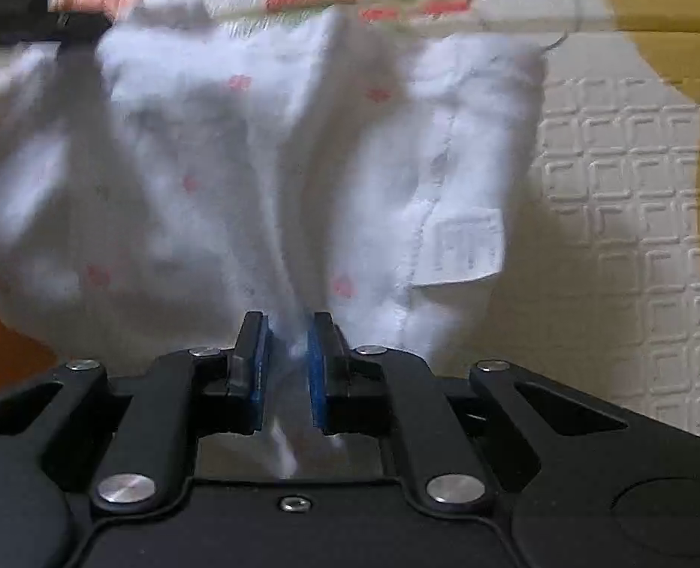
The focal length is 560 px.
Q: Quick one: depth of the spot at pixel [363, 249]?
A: The depth is 14.2 centimetres.
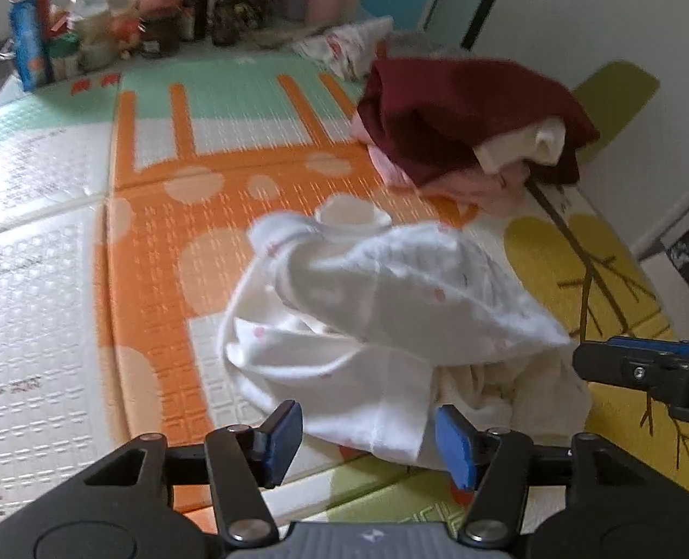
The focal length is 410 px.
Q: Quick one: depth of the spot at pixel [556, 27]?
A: The depth is 126.2 centimetres.
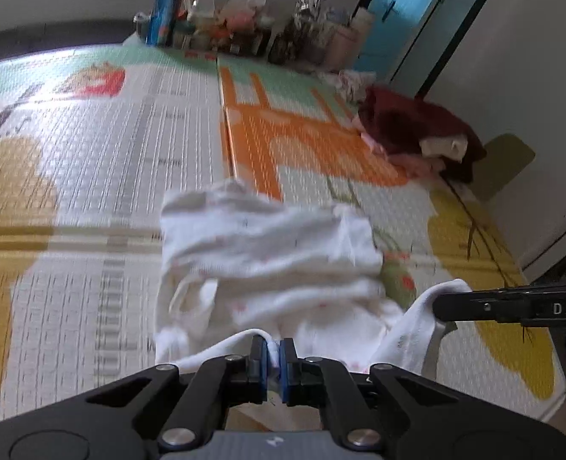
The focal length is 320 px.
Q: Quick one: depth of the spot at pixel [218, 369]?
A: The depth is 8.7 centimetres.
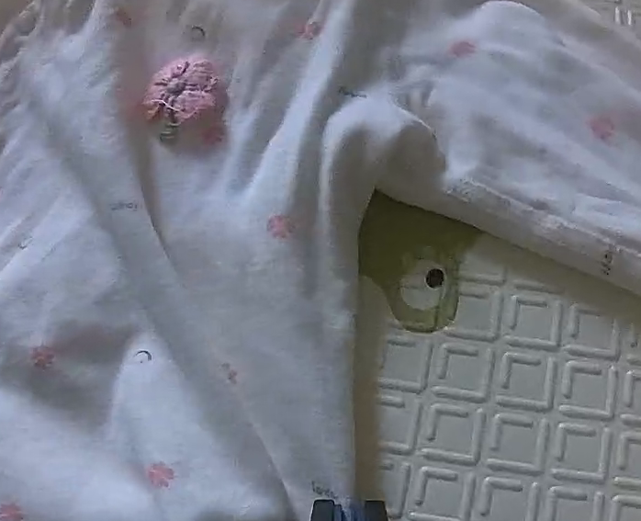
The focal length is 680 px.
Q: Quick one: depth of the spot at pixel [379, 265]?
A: The depth is 20.4 centimetres.
